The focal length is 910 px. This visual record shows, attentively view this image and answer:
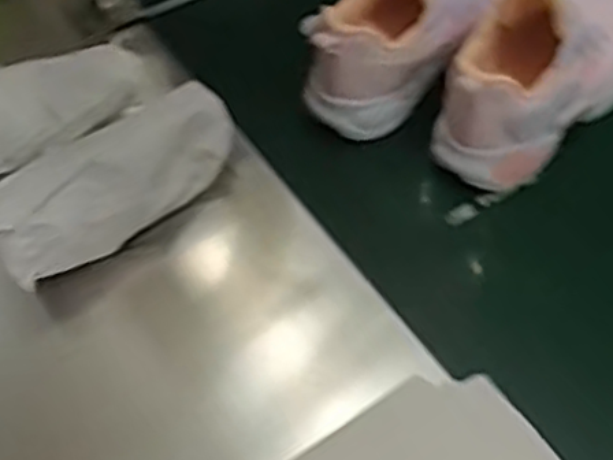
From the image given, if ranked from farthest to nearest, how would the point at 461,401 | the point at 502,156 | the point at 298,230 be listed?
the point at 298,230
the point at 502,156
the point at 461,401

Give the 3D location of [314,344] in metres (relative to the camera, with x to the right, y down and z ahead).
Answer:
(0.010, 0.151, 1.197)

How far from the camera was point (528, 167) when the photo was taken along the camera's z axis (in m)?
0.62

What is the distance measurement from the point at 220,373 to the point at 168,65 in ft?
1.81

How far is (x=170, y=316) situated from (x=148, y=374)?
8.3cm

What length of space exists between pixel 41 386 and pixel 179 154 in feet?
2.01

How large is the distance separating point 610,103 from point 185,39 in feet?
1.14

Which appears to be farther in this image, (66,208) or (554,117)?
(554,117)

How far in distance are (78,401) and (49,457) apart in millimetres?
79

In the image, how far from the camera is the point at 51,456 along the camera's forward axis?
44.64 inches

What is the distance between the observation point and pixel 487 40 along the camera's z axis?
618mm

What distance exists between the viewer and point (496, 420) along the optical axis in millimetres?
434

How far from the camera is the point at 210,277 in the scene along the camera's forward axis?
1.14 meters

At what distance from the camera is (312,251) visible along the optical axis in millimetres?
1150

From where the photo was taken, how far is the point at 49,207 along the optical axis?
53.4cm

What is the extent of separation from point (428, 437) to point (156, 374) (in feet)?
2.61

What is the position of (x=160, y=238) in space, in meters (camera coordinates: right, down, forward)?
(-0.094, 0.006, 0.595)

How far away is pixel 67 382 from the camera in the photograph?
44.29 inches

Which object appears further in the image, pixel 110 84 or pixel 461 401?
pixel 110 84

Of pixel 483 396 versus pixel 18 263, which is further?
pixel 18 263

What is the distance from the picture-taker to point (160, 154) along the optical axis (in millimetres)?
574

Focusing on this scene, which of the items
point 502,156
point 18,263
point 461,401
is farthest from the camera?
point 502,156

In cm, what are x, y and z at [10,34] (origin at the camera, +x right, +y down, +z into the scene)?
(-23.5, -15.5, 74.5)
